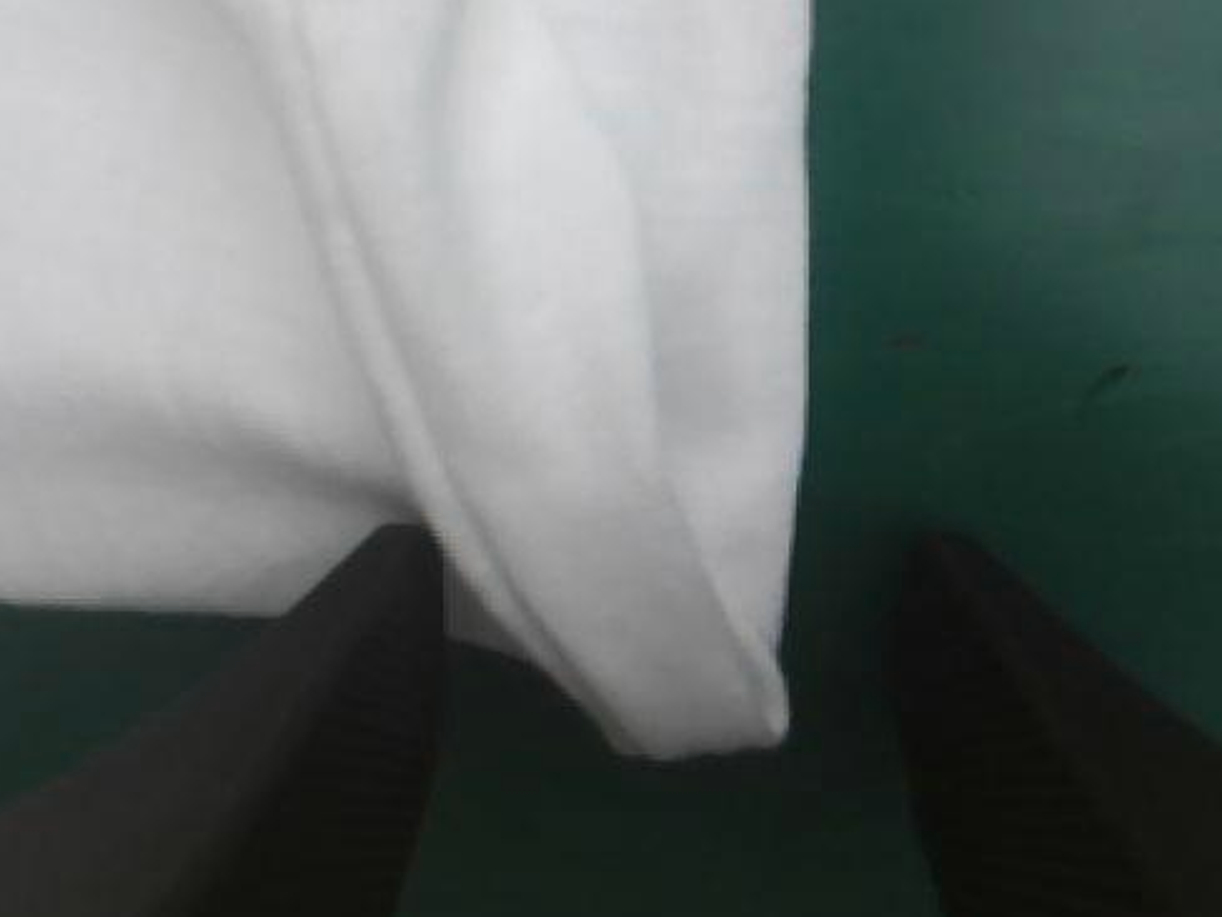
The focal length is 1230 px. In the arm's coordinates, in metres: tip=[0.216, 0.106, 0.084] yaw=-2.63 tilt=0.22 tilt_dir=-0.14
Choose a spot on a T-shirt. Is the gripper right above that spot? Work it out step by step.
T-shirt: pixel (687, 677)
Going straight down, the gripper lands at: (671, 617)
Error right in the picture ~ 0.002 m
Error up in the picture ~ -0.002 m
Picture right, in the arm's axes = (cos(yaw), sin(yaw)) = (cos(-2.63), sin(-2.63)) = (-0.872, -0.490)
Picture up, in the arm's axes = (-sin(yaw), cos(yaw)) = (0.490, -0.872)
Move = error right * picture right + error up * picture up = 0.002 * (-0.872, -0.490) + (-0.002) * (0.490, -0.872) = (-0.003, 0.001) m
Target = tip + move = (0.216, 0.106) + (-0.003, 0.001) = (0.213, 0.107) m
Length of the move = sqrt((-0.003)**2 + 0.001**2) = 0.003 m
Lined up (within 0.02 m)? 0.003 < 0.02, so yes
